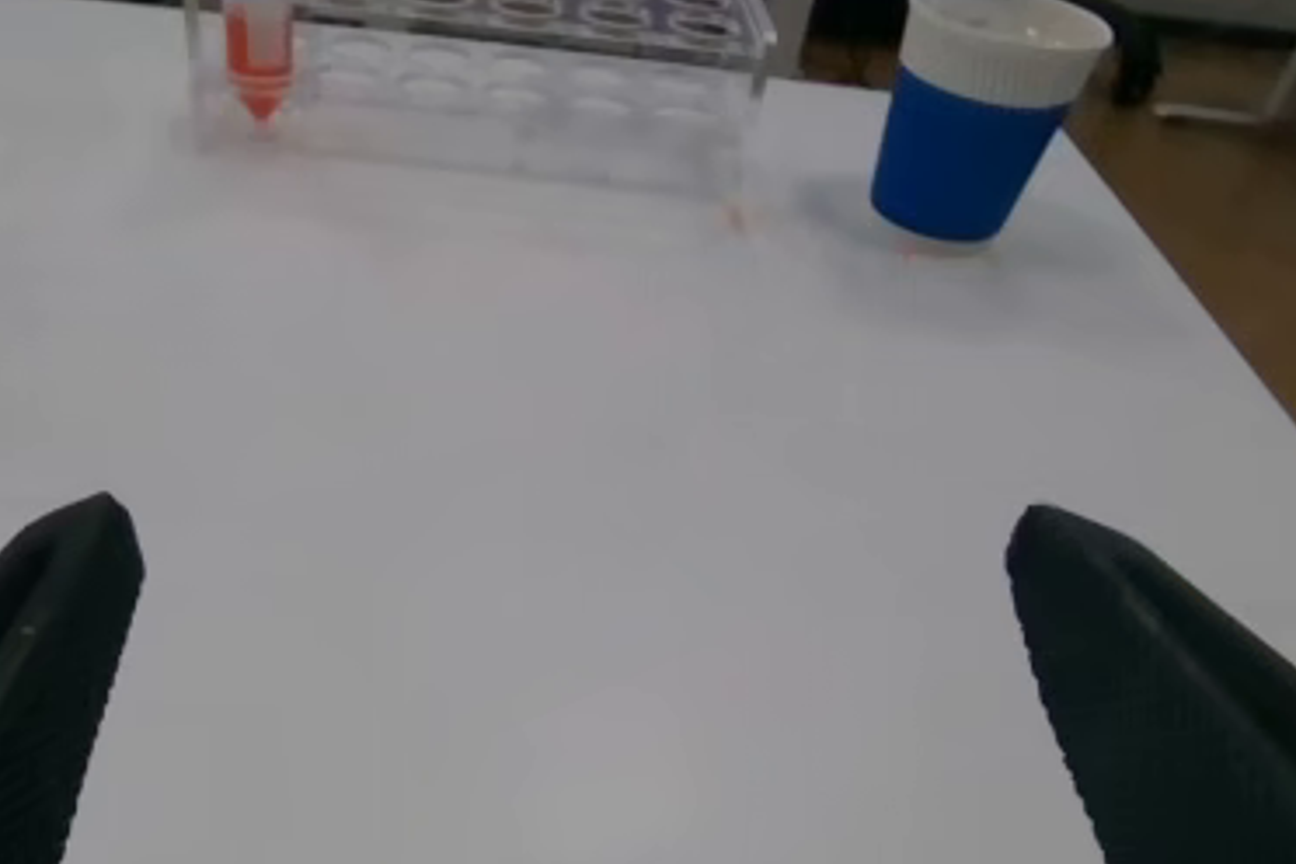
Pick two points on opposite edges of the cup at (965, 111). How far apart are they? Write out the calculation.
True span ≈ 6.5 cm
Opposite edges: (893, 97), (1053, 130)
Apparent span = √((1053 − 893)² + (130 − 97)²) = 163 px
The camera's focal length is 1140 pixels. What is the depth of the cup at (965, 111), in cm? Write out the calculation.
Distance = focal length × true span / apparent span = 1140 × 6.5 / 163 = 45.5 cm
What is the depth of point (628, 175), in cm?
51.5
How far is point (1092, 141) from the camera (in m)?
2.595
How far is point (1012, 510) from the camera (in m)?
0.372
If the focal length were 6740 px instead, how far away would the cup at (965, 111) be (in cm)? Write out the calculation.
Distance = focal length × true span / apparent span = 6740 × 6.5 / 163 = 268.8 cm
